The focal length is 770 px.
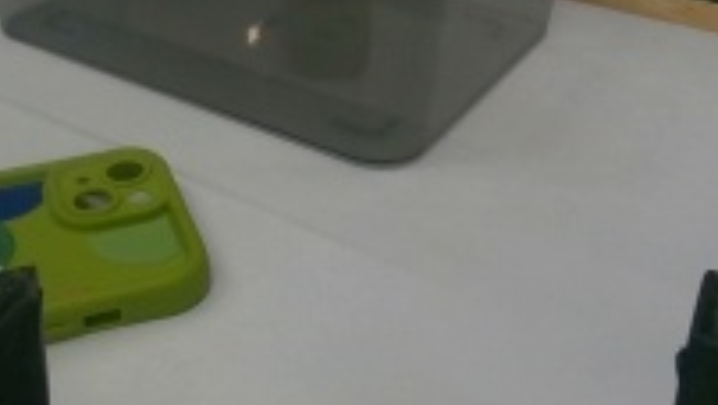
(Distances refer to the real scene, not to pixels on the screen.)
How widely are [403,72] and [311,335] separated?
0.323 ft

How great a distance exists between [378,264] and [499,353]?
0.05 m

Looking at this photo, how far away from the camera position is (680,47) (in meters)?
0.39

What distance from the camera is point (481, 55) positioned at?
310mm

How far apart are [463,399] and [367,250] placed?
0.06 metres

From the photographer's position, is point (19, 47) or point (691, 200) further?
point (19, 47)

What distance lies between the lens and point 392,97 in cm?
27.1

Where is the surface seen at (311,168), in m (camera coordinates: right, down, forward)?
(-0.018, -0.012, 0.285)

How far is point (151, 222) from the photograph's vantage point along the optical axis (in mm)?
238

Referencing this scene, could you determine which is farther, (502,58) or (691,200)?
(502,58)

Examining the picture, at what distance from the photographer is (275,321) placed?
0.727ft

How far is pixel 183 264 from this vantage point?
22.1 centimetres

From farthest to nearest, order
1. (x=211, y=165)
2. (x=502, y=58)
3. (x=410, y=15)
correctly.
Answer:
1. (x=502, y=58)
2. (x=211, y=165)
3. (x=410, y=15)

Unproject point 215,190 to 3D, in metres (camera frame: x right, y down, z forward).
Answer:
(-0.051, -0.004, 0.271)

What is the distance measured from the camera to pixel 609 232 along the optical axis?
267mm

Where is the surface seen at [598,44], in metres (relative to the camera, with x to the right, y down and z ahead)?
(0.112, -0.074, 0.386)

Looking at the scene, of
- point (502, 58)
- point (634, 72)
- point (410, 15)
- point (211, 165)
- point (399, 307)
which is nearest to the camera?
point (399, 307)

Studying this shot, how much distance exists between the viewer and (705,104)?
342 millimetres

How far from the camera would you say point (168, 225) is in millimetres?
237

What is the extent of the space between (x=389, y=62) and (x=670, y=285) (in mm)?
113

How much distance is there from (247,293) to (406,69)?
9.4 centimetres

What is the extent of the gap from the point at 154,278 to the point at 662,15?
0.31 m

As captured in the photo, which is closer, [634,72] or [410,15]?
[410,15]
